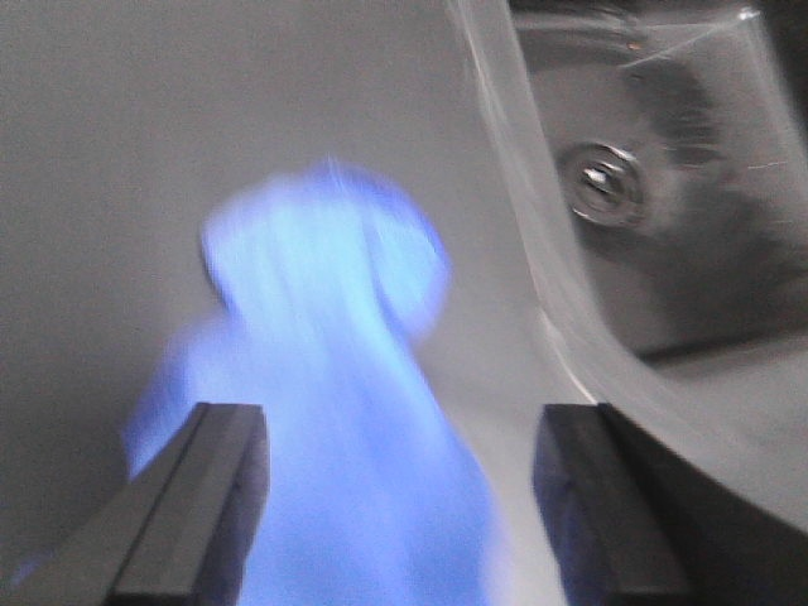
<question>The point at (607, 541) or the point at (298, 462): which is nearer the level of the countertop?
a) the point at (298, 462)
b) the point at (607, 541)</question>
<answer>a) the point at (298, 462)</answer>
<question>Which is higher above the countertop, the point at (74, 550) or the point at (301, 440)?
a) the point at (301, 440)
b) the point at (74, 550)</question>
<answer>b) the point at (74, 550)</answer>
